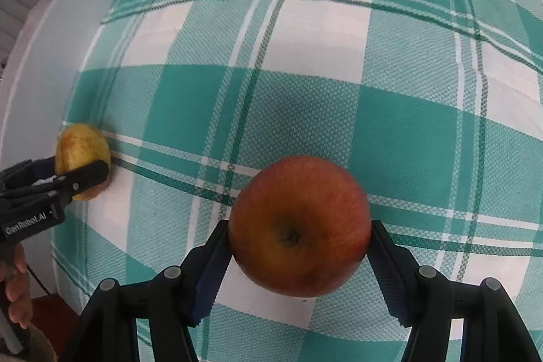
Query: 1.1 inches wide hole, the red apple at [300, 224] pass or not
Write 1 for yes and 0 for no.
Result: 0
